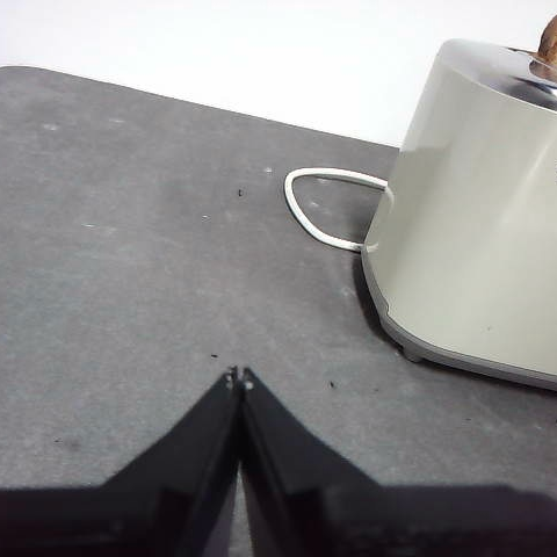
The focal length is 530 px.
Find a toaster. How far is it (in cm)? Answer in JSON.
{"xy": [497, 232], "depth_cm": 28.4}
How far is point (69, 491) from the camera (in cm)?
5.8
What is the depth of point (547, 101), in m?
0.25
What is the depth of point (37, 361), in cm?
28.4
